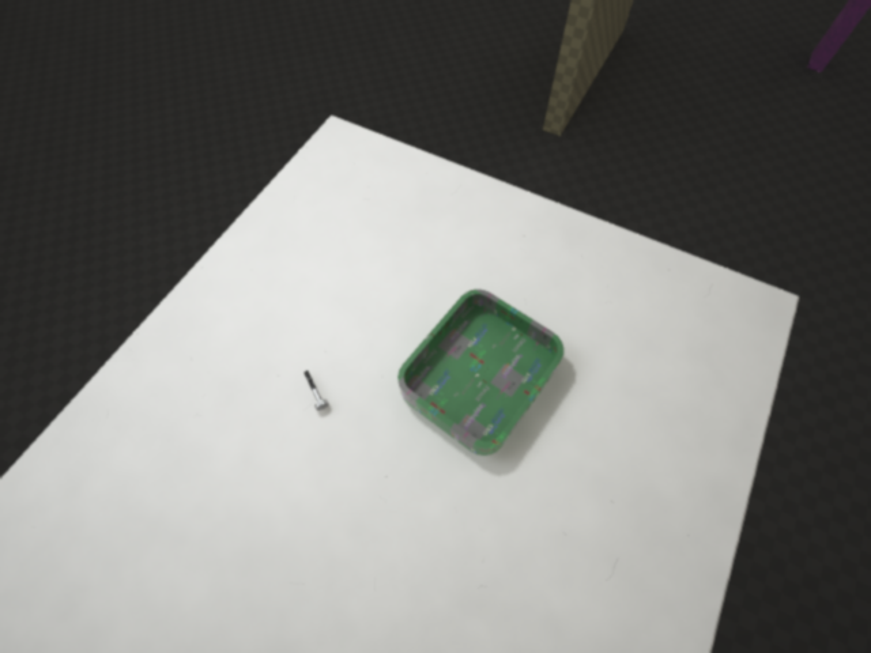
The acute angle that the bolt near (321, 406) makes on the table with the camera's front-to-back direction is 27 degrees.
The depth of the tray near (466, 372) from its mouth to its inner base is 2 cm.
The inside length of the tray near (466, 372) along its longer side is 11 cm.
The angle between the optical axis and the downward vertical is 27 degrees.
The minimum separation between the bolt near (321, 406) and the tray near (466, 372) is 6 cm.
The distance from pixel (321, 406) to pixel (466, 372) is 13 cm.
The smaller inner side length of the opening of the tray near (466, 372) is 9 cm.
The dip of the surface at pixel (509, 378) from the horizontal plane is 0 degrees.
